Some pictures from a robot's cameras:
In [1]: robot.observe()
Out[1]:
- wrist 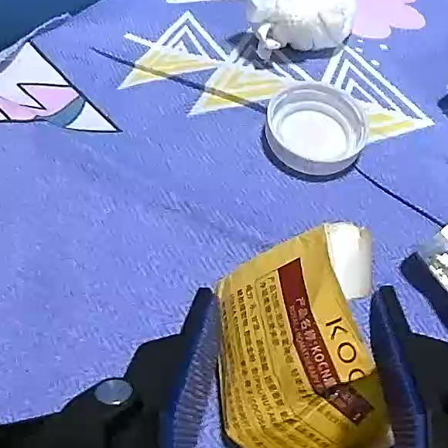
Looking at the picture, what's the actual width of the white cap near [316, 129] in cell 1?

41 mm

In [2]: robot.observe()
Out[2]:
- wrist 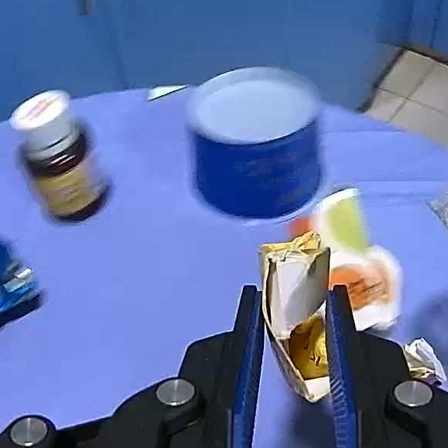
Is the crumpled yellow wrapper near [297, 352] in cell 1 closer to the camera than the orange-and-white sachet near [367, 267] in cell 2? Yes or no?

Yes

